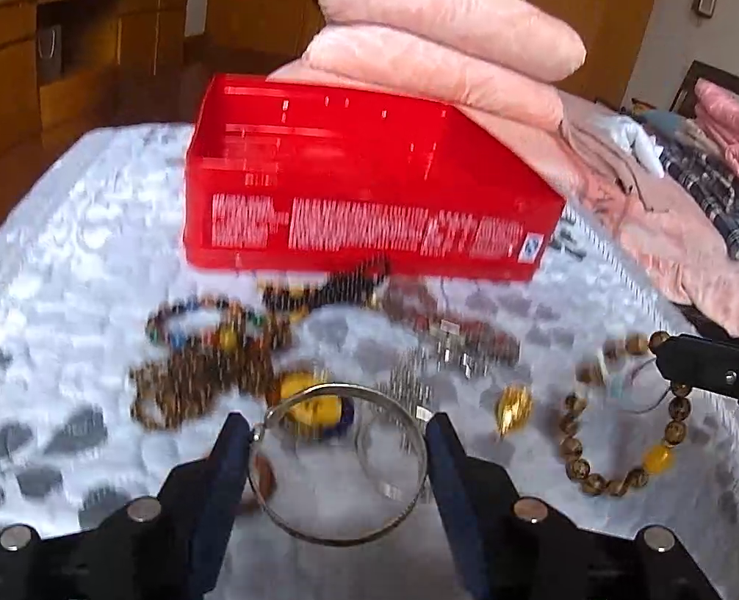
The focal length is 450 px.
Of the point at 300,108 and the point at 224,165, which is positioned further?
the point at 300,108

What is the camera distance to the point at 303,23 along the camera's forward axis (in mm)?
3361

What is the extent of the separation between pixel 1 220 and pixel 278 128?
1.103 metres

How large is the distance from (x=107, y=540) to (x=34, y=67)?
1957 mm

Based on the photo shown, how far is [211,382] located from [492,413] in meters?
0.137

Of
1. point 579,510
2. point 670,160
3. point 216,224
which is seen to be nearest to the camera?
point 579,510

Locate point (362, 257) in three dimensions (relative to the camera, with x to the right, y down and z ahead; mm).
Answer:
(-4, -26, 274)

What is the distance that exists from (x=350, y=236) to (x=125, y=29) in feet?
7.714

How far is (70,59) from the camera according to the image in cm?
169.6

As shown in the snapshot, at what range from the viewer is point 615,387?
0.829 ft

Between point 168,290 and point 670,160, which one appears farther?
point 670,160

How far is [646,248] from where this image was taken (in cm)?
88.7

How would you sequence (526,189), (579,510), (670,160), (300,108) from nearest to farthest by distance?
1. (579,510)
2. (526,189)
3. (300,108)
4. (670,160)

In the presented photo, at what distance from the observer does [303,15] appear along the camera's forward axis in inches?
130.64

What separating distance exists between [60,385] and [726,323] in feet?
4.323

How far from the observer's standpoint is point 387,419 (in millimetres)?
201

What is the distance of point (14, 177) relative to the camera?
113.7cm

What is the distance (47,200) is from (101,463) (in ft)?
0.801

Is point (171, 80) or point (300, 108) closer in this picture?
point (300, 108)

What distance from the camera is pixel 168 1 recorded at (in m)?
2.048

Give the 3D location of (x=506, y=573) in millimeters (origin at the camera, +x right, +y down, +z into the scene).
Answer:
(24, 46, 64)

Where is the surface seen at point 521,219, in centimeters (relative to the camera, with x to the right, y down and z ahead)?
(10.0, -5.3, 28.4)

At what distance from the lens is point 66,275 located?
225 mm
